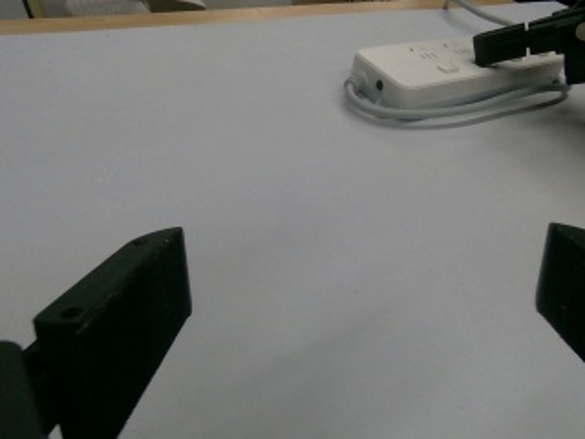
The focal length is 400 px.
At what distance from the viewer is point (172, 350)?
0.160 metres

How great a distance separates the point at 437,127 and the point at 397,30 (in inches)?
8.06

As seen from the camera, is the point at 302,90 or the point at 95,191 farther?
the point at 302,90

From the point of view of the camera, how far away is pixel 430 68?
307 mm

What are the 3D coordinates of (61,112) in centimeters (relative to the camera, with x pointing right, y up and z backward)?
(-15.1, 7.0, -26.9)

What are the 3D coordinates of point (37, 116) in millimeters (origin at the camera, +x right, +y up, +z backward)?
(-163, 66, -264)

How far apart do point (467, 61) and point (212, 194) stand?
25.0 cm

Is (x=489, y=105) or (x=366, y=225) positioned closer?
(x=366, y=225)

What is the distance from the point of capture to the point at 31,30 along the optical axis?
38.6cm

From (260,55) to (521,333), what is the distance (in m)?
0.303

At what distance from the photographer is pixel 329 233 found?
21.1 cm

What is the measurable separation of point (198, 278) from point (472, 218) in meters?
0.159

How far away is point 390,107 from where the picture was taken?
29.8cm

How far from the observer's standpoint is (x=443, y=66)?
31.1cm

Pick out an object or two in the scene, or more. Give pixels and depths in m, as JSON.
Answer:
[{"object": "power strip", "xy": [446, 75], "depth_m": 0.302}]

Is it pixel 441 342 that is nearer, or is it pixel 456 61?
pixel 441 342

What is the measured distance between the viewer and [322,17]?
44.9 centimetres

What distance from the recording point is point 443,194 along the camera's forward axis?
0.797 ft
